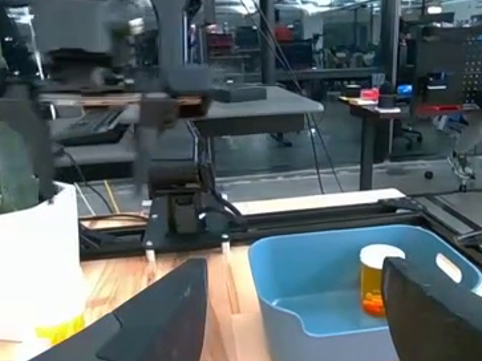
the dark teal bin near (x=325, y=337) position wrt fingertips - Right 0.043 m, down 0.179 m, forward 0.203 m
